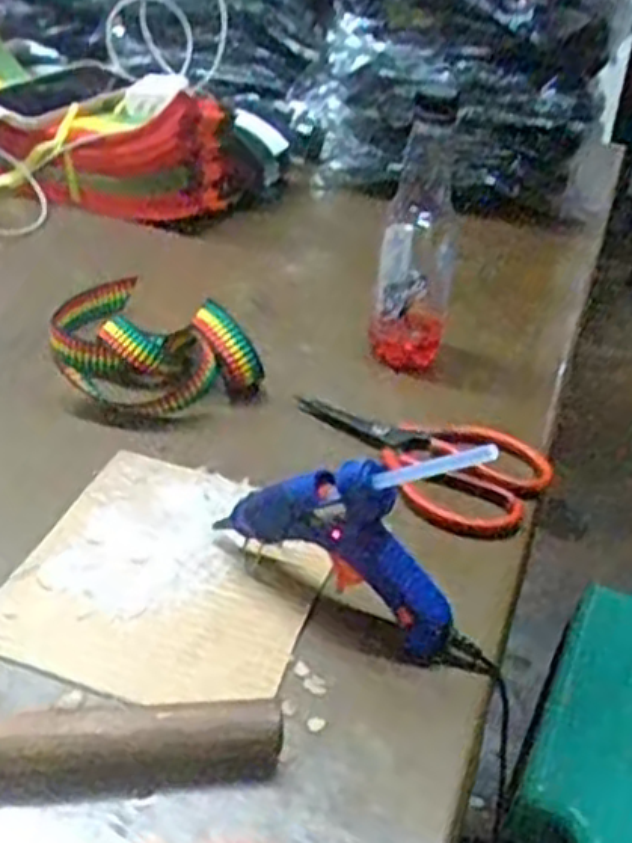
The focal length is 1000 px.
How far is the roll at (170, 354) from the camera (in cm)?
69.2
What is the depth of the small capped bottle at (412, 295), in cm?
74.5
